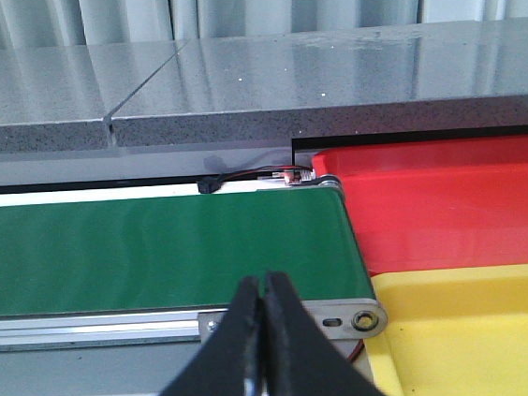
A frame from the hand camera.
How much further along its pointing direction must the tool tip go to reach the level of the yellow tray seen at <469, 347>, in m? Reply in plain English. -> About 0.157 m.
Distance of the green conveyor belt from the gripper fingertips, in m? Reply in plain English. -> Distance is 0.229 m.
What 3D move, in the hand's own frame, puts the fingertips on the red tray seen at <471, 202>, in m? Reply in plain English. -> In gripper coordinates, the offset from the fingertips to the red tray seen at <471, 202> is 0.227 m right, 0.121 m down and 0.358 m forward.
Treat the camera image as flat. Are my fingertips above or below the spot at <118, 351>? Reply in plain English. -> In the camera image, the fingertips are above the spot at <118, 351>.
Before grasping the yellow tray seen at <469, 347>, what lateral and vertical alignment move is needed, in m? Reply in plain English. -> Move the gripper 0.142 m right and 0.145 m down.
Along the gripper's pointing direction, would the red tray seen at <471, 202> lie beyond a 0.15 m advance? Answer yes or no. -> yes
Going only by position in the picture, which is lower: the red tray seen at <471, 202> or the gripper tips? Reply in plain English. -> In the picture, the gripper tips appear lower than the red tray seen at <471, 202>.
